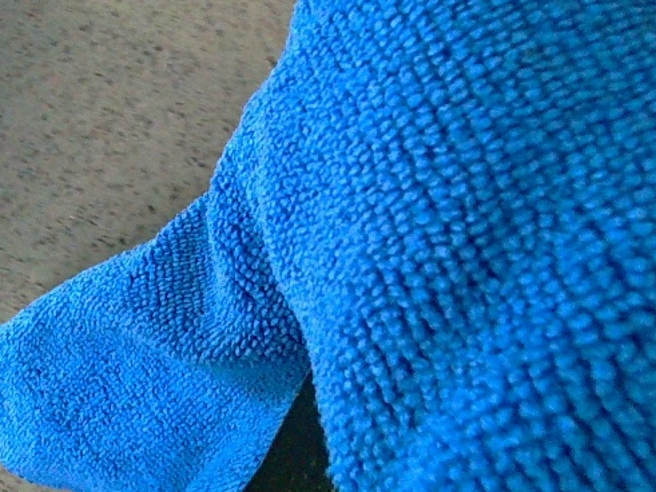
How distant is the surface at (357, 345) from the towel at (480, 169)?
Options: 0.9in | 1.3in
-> 0.9in
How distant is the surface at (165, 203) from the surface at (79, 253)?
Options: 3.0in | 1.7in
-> 1.7in
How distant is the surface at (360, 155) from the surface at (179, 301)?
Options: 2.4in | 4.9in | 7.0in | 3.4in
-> 2.4in
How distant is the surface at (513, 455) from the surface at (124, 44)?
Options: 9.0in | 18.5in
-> 9.0in
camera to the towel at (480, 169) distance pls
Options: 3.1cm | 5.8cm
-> 5.8cm
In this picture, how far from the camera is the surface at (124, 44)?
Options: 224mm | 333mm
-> 224mm
